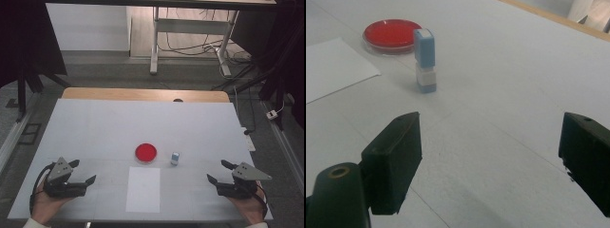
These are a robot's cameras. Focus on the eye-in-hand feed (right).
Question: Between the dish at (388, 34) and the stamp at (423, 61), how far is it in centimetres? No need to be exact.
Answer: around 12 centimetres

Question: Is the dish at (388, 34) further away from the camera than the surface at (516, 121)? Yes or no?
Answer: yes

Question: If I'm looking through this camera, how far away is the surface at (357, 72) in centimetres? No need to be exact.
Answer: around 25 centimetres

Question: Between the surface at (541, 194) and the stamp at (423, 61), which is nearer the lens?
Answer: the surface at (541, 194)

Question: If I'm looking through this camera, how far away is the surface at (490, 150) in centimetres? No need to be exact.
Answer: around 18 centimetres

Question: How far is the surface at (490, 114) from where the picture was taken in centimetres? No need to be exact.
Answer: around 21 centimetres

